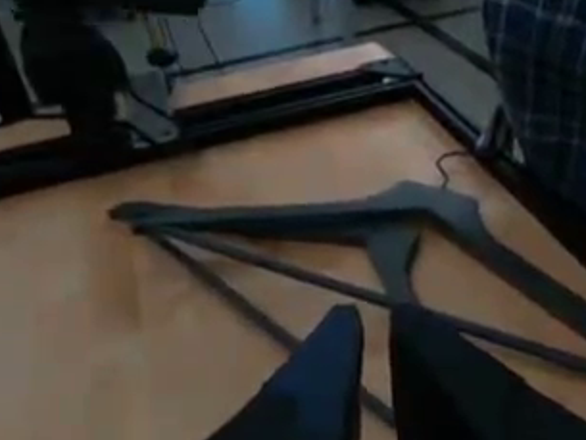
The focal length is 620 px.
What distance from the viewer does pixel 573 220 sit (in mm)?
507

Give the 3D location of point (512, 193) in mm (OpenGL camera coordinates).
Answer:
(202, 25, -569)

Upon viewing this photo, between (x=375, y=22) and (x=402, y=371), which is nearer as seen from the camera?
(x=402, y=371)

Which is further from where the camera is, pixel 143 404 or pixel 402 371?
pixel 143 404

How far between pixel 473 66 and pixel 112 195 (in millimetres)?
2052

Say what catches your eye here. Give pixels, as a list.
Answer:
- hangers (390, 252)

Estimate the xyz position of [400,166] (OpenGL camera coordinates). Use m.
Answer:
(0.109, 0.054, -0.631)

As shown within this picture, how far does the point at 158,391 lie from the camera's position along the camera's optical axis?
442 millimetres

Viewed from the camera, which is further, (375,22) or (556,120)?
(375,22)

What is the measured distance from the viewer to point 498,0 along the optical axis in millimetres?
425

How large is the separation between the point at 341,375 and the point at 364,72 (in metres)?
0.738

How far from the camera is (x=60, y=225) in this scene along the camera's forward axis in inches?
24.50

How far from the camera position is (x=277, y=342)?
46.4 cm

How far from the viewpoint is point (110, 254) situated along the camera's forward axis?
57.5cm

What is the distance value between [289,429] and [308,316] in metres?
0.422

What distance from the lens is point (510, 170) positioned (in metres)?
0.579

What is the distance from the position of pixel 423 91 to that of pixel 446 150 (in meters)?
0.111

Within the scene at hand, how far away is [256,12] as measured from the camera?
10.505ft
